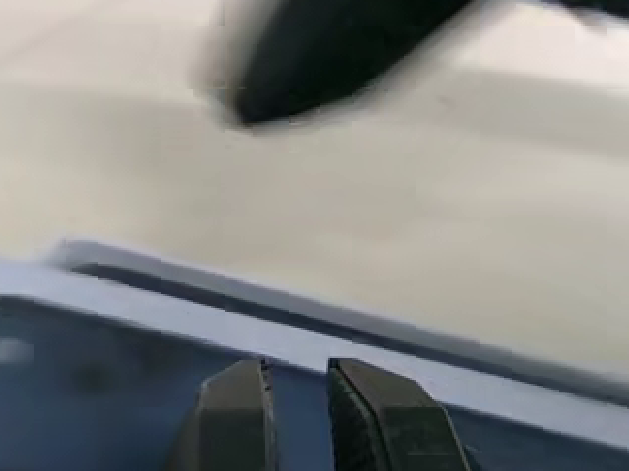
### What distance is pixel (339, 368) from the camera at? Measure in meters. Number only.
0.090

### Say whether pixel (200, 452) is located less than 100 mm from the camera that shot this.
yes

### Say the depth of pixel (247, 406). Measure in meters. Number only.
0.077

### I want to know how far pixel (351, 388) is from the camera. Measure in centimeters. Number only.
8.4

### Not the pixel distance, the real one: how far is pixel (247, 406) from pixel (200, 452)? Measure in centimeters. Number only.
0.9

